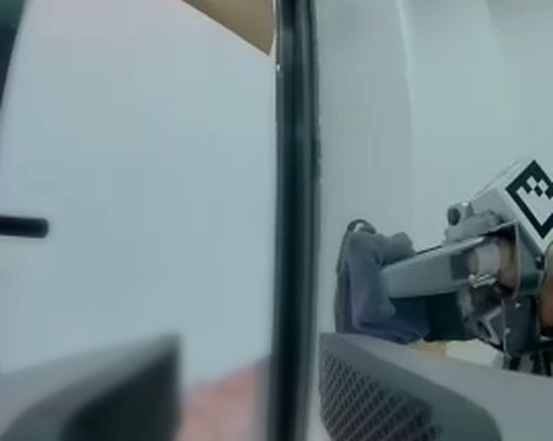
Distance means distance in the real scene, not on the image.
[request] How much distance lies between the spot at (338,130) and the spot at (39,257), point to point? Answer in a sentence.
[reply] Measured point to point, the spot at (338,130) and the spot at (39,257) are 80.3cm apart.
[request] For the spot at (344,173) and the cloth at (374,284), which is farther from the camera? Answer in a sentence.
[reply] Of the pair the spot at (344,173) and the cloth at (374,284), the one farther out is the spot at (344,173).
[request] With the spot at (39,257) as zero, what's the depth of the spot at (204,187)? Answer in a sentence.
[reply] Seen from the camera, the spot at (204,187) lies further off than the spot at (39,257) by about 26.1cm.
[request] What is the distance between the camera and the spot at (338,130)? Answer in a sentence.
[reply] The camera sees the spot at (338,130) at a depth of 88.9cm.
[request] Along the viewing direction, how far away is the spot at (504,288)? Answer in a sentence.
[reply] The distance between the lens and the spot at (504,288) is 22.7cm.
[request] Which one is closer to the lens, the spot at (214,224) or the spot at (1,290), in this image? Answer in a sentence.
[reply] Between the spot at (214,224) and the spot at (1,290), the one more in the foreground is the spot at (1,290).
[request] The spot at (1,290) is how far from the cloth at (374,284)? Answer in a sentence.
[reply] The straight-line distance between the cloth at (374,284) and the spot at (1,290) is 43.9cm.
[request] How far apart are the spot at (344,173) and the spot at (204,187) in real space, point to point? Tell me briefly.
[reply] Straight-line distance, the spot at (344,173) to the spot at (204,187): 44.3cm.
